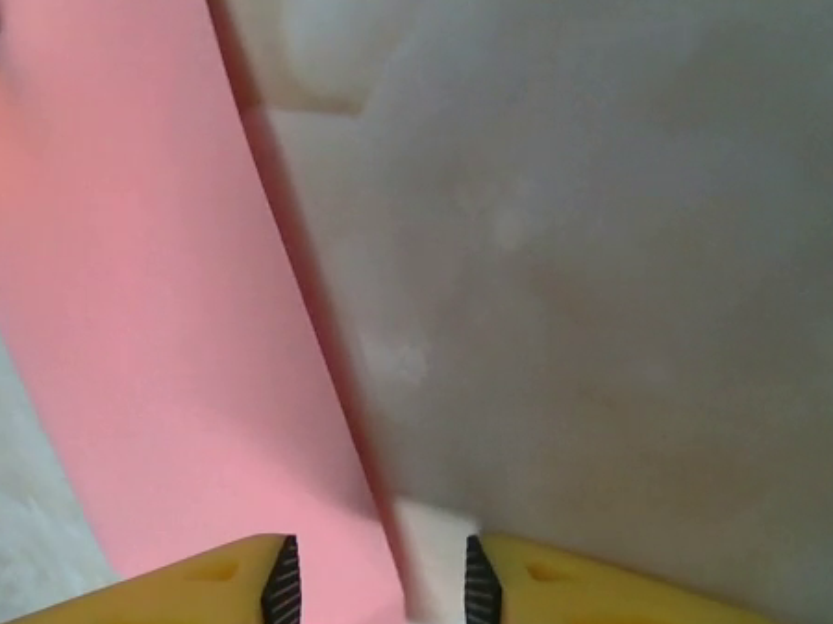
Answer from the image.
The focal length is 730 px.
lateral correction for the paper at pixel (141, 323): Left
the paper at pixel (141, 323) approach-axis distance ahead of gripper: 0.040m
